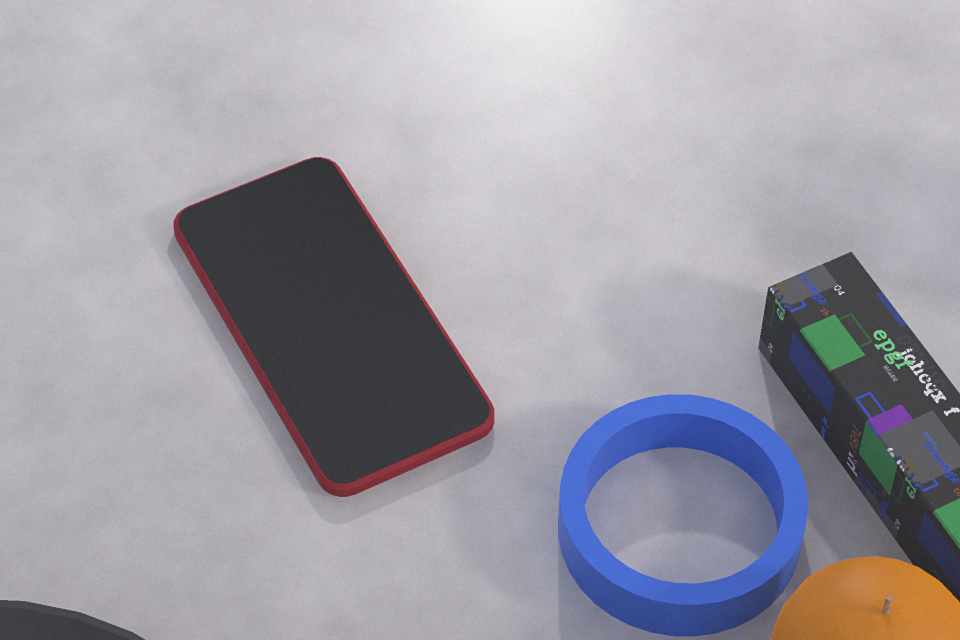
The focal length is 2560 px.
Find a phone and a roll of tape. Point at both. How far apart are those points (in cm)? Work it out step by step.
Phone: pixel (333, 326), depth ≈ 103.5 cm
Roll of tape: pixel (696, 432), depth ≈ 100.1 cm
Difference in the image plane ≈ 15.0 cm
Depth difference = 103.5 - 100.1 = 3.4 cm
Straight-line distance = √(difference in the image plane² + depth difference²) = √(15.0² + 3.4²) = 15.4 cm
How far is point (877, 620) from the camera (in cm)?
88.8
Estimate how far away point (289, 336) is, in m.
1.032
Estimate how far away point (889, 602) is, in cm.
88.2
